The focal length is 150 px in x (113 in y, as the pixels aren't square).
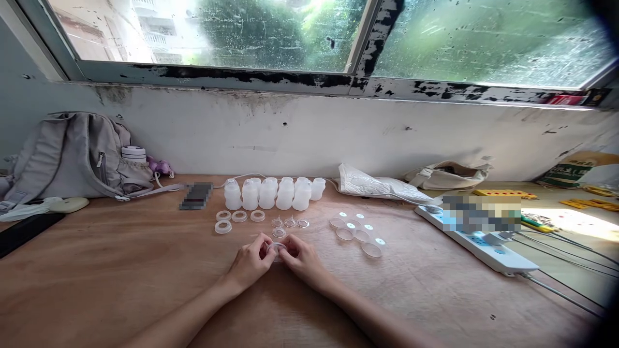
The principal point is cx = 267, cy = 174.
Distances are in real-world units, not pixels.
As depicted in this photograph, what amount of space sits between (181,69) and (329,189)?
0.729 metres

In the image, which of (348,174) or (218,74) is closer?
(218,74)

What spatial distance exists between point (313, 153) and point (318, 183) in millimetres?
209

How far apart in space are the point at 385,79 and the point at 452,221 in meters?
0.766

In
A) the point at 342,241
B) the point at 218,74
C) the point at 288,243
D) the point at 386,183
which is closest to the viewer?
the point at 288,243

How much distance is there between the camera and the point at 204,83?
0.500 m

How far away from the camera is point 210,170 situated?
2.302ft

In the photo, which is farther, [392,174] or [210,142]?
[392,174]

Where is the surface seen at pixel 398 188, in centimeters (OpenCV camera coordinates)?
(47.0, 6.5, 55.0)

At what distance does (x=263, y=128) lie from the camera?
56.5 centimetres

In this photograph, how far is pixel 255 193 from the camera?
45.8 cm

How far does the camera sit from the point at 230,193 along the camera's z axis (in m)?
0.452

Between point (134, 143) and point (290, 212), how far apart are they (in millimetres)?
695

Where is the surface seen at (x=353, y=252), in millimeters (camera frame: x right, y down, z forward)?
(206, 247, 366)

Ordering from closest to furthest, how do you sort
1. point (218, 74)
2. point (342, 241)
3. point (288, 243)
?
point (288, 243)
point (342, 241)
point (218, 74)

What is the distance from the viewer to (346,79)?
498 mm

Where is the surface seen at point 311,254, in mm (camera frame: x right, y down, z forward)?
(84, 200, 288)

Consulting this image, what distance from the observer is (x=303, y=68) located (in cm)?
48.6

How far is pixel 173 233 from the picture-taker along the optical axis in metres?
0.401

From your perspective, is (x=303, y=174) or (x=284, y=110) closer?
(x=284, y=110)

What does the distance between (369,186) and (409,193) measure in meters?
0.142

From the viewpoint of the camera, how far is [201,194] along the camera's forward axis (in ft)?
1.799

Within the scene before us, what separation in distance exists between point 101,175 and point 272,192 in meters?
0.574
